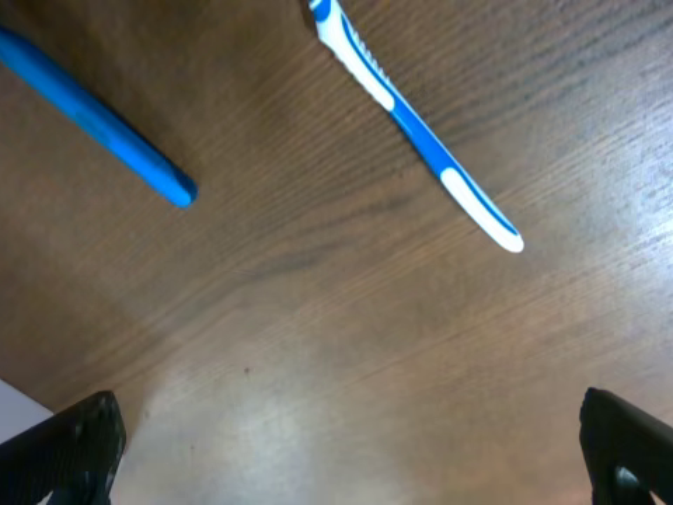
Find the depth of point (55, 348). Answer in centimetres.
About 26.7 cm from the camera.
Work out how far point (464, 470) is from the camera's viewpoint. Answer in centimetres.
It's 28.1 cm away.
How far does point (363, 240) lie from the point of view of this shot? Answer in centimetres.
The camera is 20.5 cm from point (363, 240).
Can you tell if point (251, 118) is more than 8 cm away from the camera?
Yes.
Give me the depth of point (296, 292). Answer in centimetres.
Roughly 22.5 cm from the viewpoint.
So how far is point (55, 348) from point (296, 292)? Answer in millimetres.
Best guess: 156 mm.
